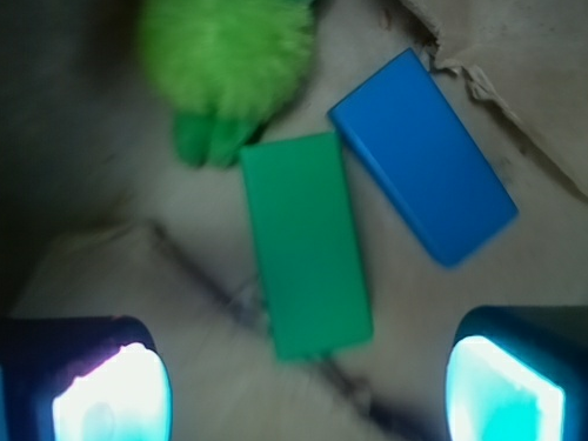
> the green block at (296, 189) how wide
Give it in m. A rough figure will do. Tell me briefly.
Measured across, the green block at (296, 189) comes to 0.03 m.
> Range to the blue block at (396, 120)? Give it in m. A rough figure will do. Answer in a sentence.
The camera sees the blue block at (396, 120) at a depth of 0.11 m.
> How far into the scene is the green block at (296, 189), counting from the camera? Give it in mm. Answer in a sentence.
In this image, the depth of the green block at (296, 189) is roughly 109 mm.
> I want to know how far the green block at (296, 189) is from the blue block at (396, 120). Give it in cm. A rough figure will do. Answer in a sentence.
The vector from the green block at (296, 189) to the blue block at (396, 120) has a length of 3 cm.
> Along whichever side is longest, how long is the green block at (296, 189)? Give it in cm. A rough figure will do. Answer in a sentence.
A ruler laid along the green block at (296, 189) would read about 6 cm.
